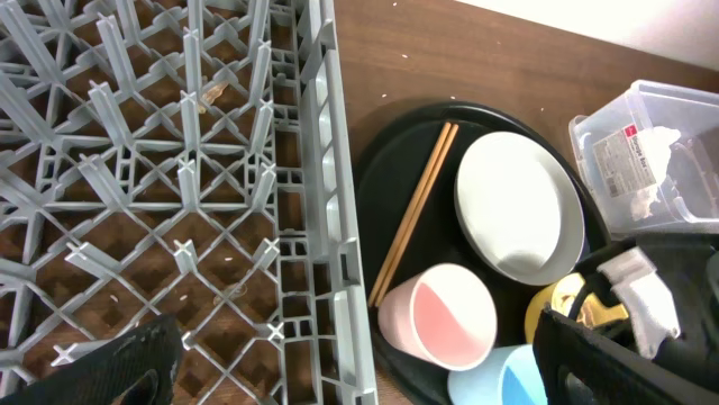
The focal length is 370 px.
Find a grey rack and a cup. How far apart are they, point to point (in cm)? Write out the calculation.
Grey rack: pixel (71, 141), depth: about 28.5 cm
Cup: pixel (438, 314), depth: about 30.9 cm
Offset across the image: about 32.8 cm
Depth offset = 30.9 - 28.5 = 2.4 cm
Distance = sqrt(offset across the image^2 + depth offset^2) = sqrt(32.8^2 + 2.4^2) = 32.9 cm
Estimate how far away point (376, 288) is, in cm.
34.8
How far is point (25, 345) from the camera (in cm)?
23.6
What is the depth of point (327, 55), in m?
0.296
